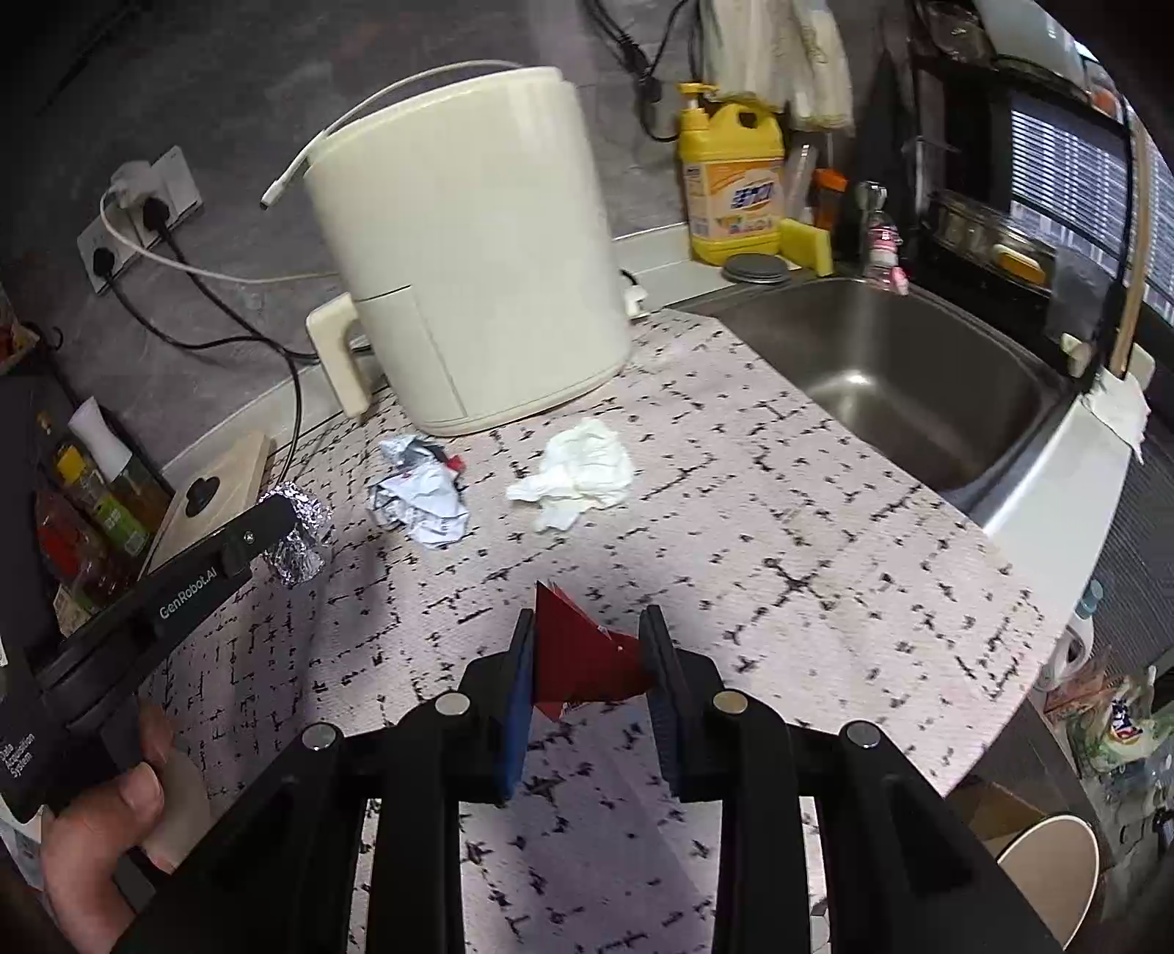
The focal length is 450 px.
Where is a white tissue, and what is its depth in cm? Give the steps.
Location: (585, 468)
Edge pixels: (527, 501), (624, 448)
Span in pixels = sqrt((624 - 527)**2 + (501 - 448)**2) = 111 px
Actual span ~ 6.9 cm
Distance = focal length * actual span / span in pixels = 450 * 6.9 / 111 = 28.0 cm
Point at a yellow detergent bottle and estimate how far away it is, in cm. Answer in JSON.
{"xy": [731, 150], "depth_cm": 39.0}
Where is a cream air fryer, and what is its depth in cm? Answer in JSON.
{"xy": [458, 207], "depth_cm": 21.7}
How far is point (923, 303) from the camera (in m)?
0.394
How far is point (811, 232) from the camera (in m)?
0.425
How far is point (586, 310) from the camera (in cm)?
29.8
